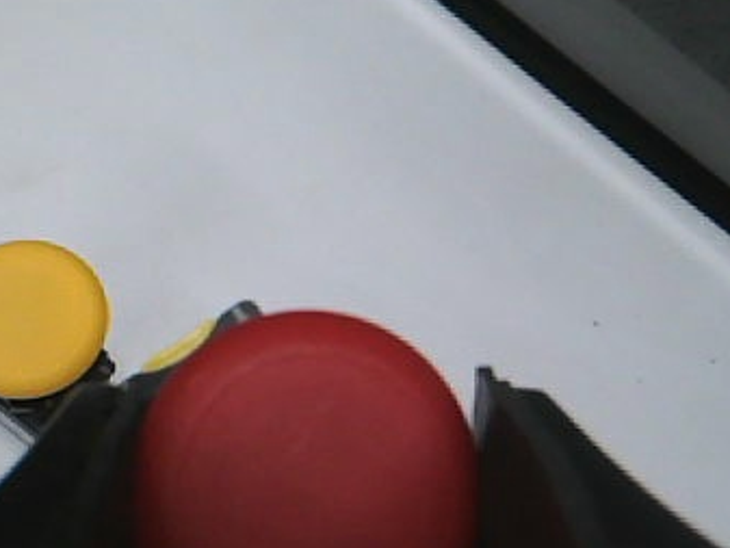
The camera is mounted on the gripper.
Is it the case that the spot at pixel column 1, row 507 is closer to the camera than the spot at pixel column 488, row 464?
1: Yes
2: No
Answer: 1
Straight-line distance, the spot at pixel column 1, row 507 to the spot at pixel column 445, row 33?
1: 69 cm
2: 33 cm
3: 310 cm
4: 146 cm
Answer: 2
What is the Euclidean distance between the spot at pixel column 646, row 172 and the spot at pixel column 542, row 172?
Answer: 4 cm
please estimate depth for the spot at pixel column 462, row 373
1: 134 cm
2: 35 cm
3: 69 cm
4: 18 cm
Answer: 2
Looking at this photo, what's the depth of the spot at pixel column 646, row 172?
1: 40 cm
2: 26 cm
Answer: 1
At what distance from the camera does the spot at pixel column 542, row 172 appear?
1: 38 cm
2: 10 cm
3: 20 cm
Answer: 1
How far would I have to move to get from the spot at pixel column 488, row 464 to the spot at pixel column 462, row 373 in a straight line?
1: 23 cm
2: 15 cm
Answer: 1
What distance separates the spot at pixel column 445, row 33 from the camera?
1: 10 cm
2: 20 cm
3: 78 cm
4: 39 cm
Answer: 4
